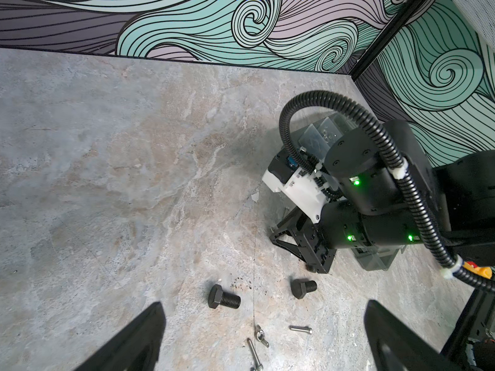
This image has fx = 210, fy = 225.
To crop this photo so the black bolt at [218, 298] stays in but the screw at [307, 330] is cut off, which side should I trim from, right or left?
Right.
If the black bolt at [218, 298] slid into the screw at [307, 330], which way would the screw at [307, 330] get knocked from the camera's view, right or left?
Right.
